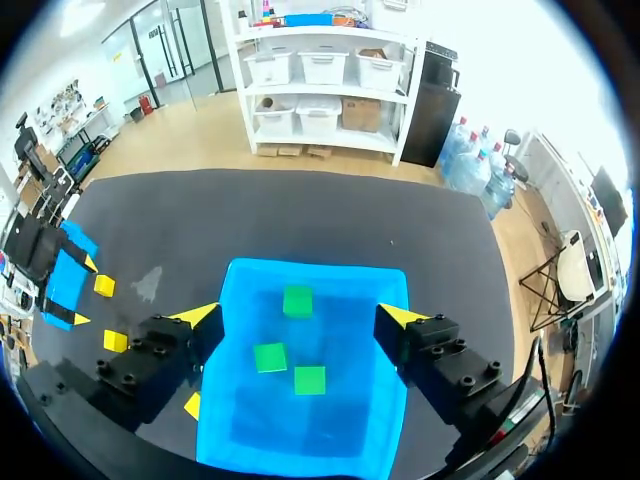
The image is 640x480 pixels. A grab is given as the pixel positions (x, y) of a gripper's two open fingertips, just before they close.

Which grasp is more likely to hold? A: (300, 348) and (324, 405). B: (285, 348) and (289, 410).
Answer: A

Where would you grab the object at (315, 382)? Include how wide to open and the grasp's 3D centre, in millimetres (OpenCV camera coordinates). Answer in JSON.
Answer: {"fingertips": [[288, 401], [333, 352]], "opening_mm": 73, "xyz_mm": [4, 149, 181]}

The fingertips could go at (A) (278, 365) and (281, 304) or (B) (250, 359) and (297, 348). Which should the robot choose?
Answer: B

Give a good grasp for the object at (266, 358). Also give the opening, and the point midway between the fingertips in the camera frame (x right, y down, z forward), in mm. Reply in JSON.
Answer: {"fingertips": [[273, 330], [276, 384]], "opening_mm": 63, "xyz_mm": [-34, 132, 195]}

